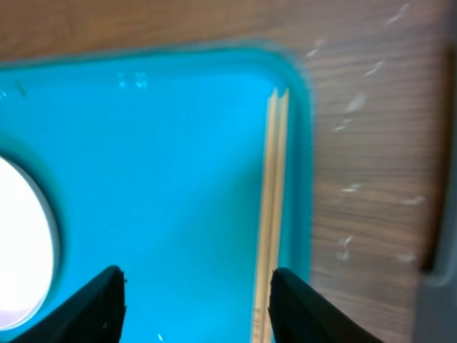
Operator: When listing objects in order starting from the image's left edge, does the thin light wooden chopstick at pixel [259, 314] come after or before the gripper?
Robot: after
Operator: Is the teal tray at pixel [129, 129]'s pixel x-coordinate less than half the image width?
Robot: yes
